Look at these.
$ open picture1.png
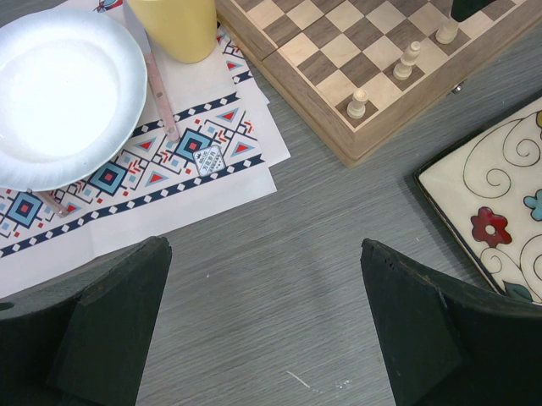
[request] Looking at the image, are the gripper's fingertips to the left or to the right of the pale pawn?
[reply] left
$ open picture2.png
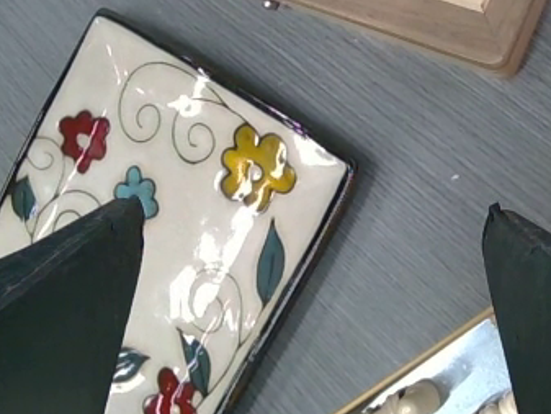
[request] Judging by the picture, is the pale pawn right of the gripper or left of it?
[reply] right
